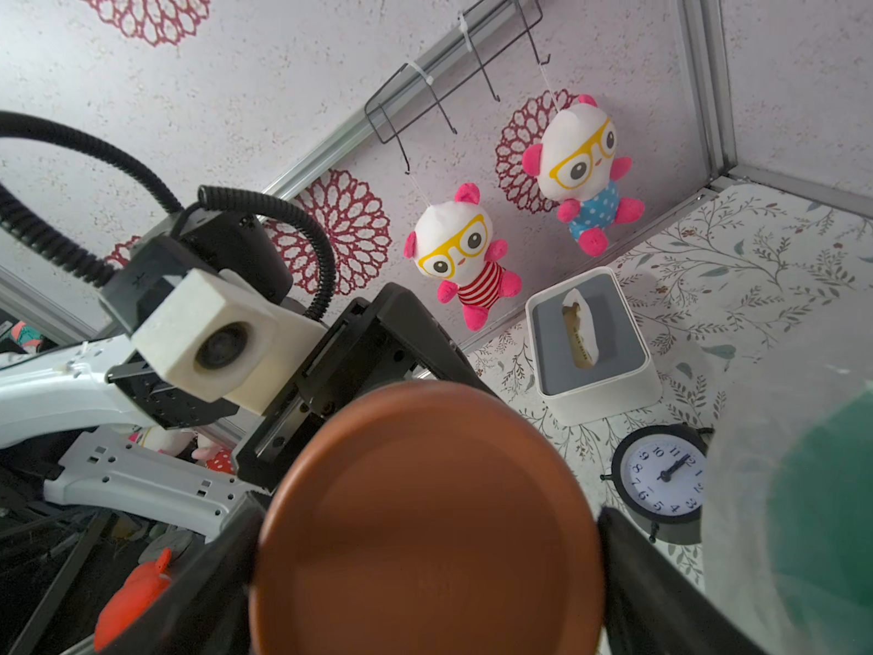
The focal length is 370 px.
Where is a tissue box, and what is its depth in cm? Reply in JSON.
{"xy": [589, 342], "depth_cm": 44.6}
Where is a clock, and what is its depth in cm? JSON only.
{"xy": [661, 474], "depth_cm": 33.5}
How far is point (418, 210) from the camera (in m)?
0.602
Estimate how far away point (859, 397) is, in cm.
11.2
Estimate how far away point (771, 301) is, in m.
0.409
